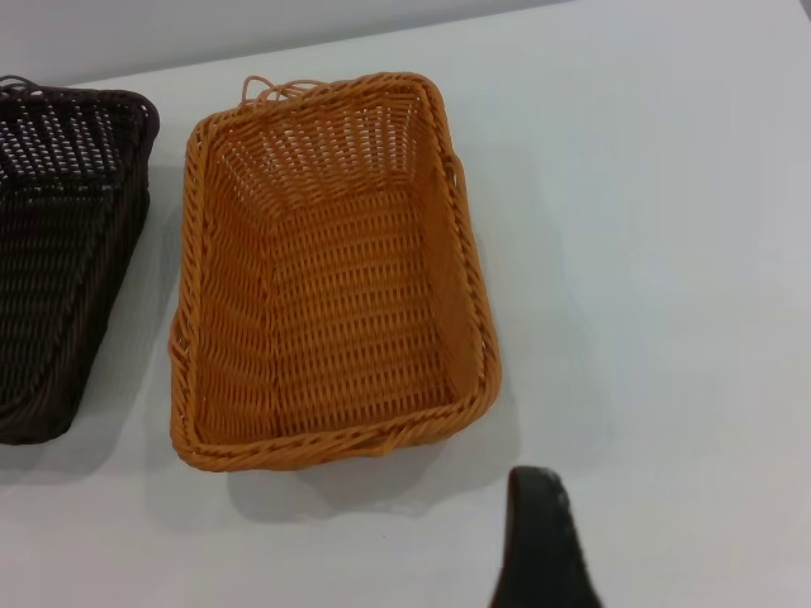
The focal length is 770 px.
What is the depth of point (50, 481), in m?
0.53
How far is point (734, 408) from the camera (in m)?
0.48
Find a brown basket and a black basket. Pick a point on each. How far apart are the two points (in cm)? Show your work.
Brown basket: at (331, 280), depth ≈ 56.9 cm
Black basket: at (63, 242), depth ≈ 63.3 cm
Gap across the image ≈ 22.5 cm
Depth gap = 63.3 - 56.9 = 6.4 cm
Distance = √(gap across the image² + depth gap²) = √(22.5² + 6.4²) = 23.4 cm
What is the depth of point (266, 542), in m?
0.48
